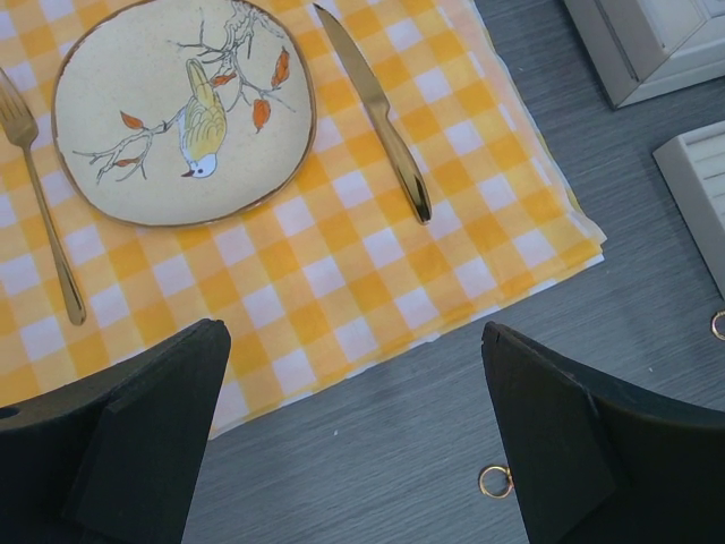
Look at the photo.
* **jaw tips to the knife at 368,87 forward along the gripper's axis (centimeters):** 26.9
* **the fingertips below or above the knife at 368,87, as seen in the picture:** below
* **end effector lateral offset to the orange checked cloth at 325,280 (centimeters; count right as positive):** -2.4
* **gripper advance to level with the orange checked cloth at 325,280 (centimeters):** 12.6
